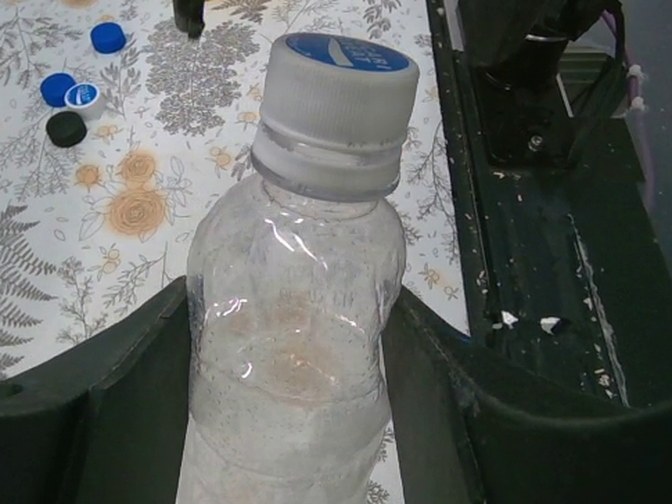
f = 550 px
Q1. If a finger tracing straight across the picture must touch the black cap at <65, 126> before the bottle at <297, 261>, does it start from the left or right?
A1. Left

Q2. Suppose the black cap at <65, 126> and the bottle at <297, 261> were shifted, keeping their distances from the camera, so it looked straight through both. Which would be in front, the black cap at <65, 126> or the bottle at <297, 261>?
A2. The bottle

Q3. Suppose the black cap at <65, 126> and the bottle at <297, 261> swapped positions. From the camera's view, which side of the bottle at <297, 261> would the black cap at <65, 126> sit on, left or right?
A3. Right

Q4. If this scene were split into depth-ordered layers for compositing, would the layer for the bottle at <297, 261> sit above the layer for the black cap at <65, 126>?
A4. Yes

